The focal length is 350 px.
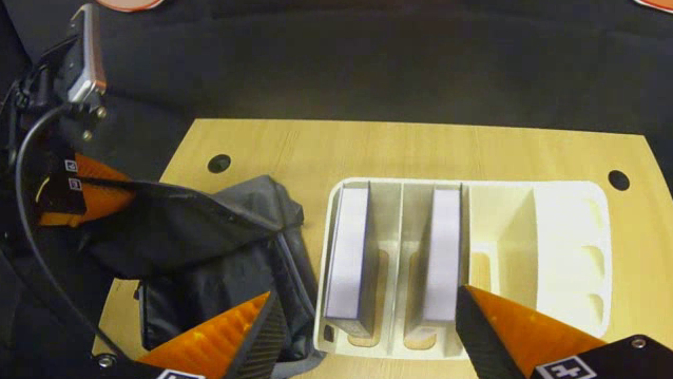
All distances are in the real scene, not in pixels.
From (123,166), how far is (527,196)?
38.44 inches

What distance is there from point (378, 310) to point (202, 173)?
0.517 meters

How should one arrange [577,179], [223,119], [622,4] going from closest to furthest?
[622,4] < [577,179] < [223,119]

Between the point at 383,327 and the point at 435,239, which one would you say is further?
the point at 383,327

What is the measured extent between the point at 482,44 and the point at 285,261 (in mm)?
497

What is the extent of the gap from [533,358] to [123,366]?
12.7cm

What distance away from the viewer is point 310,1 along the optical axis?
0.447m

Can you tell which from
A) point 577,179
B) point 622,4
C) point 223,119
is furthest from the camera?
point 223,119

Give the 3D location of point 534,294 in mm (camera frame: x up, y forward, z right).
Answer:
(-144, 327, 224)

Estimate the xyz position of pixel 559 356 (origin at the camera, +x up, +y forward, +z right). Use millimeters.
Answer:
(-63, 77, 68)

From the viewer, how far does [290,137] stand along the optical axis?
747mm

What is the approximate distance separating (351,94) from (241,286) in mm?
457

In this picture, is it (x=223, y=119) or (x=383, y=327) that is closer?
(x=383, y=327)

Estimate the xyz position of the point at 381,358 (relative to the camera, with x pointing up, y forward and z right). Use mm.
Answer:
(-279, 430, 60)

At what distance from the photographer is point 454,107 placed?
2.033ft

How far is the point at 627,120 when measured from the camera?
517 millimetres

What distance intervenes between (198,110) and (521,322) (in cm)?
86.8

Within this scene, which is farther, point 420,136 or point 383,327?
point 420,136

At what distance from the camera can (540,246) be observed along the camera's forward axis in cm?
33.9

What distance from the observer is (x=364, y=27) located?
0.480 m

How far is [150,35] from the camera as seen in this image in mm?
563

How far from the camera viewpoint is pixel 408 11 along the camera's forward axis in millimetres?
431

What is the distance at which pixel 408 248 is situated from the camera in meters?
0.512
